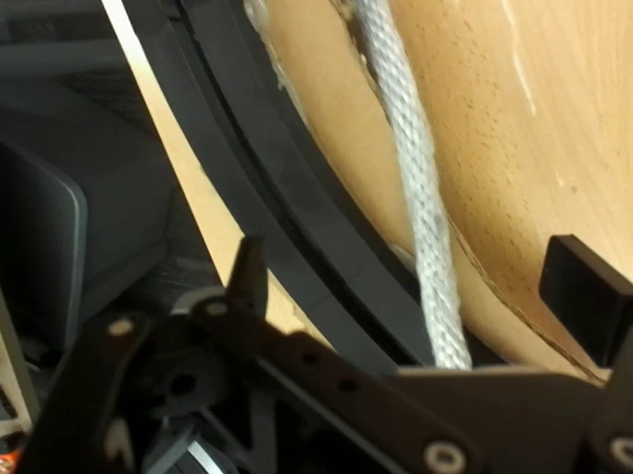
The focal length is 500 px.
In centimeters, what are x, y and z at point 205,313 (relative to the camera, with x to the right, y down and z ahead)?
(-2.5, 1.7, 11.2)

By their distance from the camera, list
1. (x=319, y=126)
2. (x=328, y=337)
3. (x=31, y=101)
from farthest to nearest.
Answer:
(x=31, y=101) > (x=328, y=337) > (x=319, y=126)

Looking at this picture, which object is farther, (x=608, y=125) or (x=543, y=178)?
(x=543, y=178)

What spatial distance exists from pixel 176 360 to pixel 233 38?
0.19 metres

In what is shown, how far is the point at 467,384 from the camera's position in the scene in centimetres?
9.2

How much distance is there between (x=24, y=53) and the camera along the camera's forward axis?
1.03 metres

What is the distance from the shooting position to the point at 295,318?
0.41 metres

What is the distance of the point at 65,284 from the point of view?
1.26 metres

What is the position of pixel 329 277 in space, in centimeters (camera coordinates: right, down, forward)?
(0.8, 2.4, 29.2)

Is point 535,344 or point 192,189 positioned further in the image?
point 192,189

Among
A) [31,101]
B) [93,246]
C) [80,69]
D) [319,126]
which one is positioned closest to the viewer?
[319,126]

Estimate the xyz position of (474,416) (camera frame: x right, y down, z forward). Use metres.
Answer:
(0.027, 0.030, 0.084)

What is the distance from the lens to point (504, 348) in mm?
279

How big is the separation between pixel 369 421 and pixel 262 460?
0.133 feet

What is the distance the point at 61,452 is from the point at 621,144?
0.29 metres

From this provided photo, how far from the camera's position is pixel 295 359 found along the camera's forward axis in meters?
0.09

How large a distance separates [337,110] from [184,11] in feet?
0.30

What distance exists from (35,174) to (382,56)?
45.50 inches

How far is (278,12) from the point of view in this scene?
0.853 feet

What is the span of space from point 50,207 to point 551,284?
49.15 inches

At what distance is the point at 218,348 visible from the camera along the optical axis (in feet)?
0.35

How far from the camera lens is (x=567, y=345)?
0.904 feet
